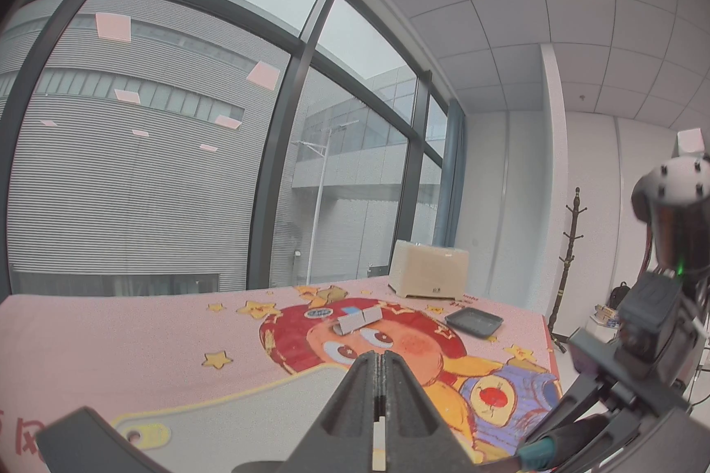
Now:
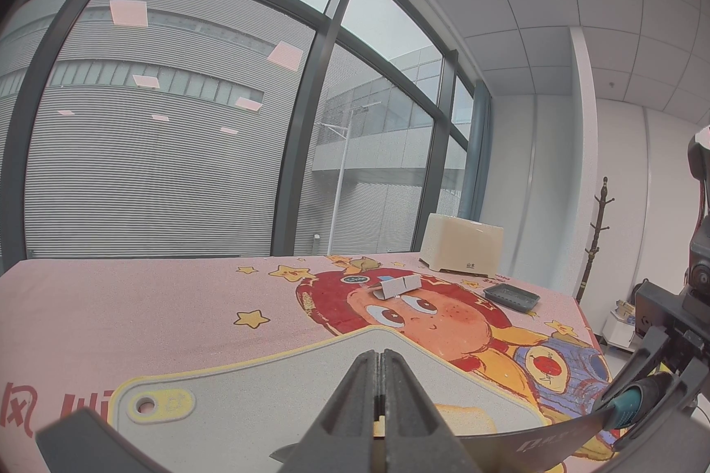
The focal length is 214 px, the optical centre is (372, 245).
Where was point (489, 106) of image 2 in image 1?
[463, 123]
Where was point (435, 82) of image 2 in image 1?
[410, 100]
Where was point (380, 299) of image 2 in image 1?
[339, 335]
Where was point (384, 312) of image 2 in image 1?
[340, 349]
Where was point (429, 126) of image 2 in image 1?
[405, 144]
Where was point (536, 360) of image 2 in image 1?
[483, 392]
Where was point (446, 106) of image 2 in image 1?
[420, 124]
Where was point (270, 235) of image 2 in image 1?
[247, 253]
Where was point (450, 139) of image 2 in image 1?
[425, 156]
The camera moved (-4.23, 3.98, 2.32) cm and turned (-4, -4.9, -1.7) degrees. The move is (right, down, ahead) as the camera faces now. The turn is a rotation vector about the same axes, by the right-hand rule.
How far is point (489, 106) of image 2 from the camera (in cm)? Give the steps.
Same point in image 1: (463, 123)
Lens distortion: too large to triangulate
Depth by eye ≈ 242.7 cm
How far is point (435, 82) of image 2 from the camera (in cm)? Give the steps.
Same point in image 1: (410, 100)
Lens distortion: too large to triangulate
Depth by eye ≈ 187.5 cm
